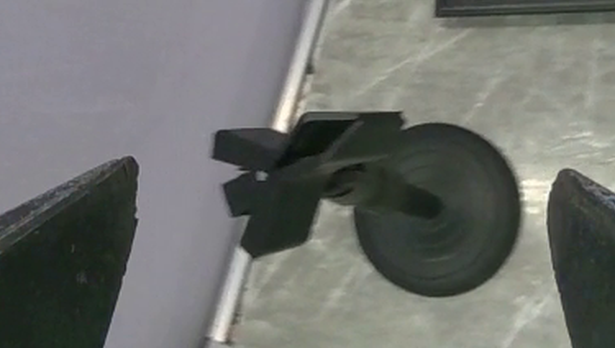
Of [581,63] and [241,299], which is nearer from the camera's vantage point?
[581,63]

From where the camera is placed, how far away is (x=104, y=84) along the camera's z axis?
0.397 metres

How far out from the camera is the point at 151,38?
0.419 metres

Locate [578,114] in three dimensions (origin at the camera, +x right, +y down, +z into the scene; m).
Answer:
(0.170, -0.037, 0.430)

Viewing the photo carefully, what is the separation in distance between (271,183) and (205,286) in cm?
29.7

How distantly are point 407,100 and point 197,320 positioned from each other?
22.4 cm

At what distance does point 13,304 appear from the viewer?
10.4 centimetres

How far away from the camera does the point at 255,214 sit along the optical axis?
26.5cm

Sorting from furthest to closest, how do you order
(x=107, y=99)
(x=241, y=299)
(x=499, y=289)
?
(x=241, y=299)
(x=499, y=289)
(x=107, y=99)

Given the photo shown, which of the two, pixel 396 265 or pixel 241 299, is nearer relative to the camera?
pixel 396 265

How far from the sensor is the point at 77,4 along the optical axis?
36.5 cm

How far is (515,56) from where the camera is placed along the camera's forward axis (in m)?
0.451

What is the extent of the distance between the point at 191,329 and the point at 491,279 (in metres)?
0.224

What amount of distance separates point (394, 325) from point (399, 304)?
0.045 ft

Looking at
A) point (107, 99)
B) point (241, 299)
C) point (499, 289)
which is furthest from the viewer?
point (241, 299)

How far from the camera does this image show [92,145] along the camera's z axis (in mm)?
402

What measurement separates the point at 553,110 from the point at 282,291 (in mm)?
217

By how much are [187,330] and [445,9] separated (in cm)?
29.2

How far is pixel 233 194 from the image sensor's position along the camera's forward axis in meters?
0.277

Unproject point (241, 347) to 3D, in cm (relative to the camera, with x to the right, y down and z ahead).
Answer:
(-4.3, 11.6, 50.5)

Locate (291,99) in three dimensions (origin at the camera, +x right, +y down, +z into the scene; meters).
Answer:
(-0.011, -0.056, 0.524)

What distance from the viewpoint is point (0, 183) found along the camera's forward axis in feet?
1.170
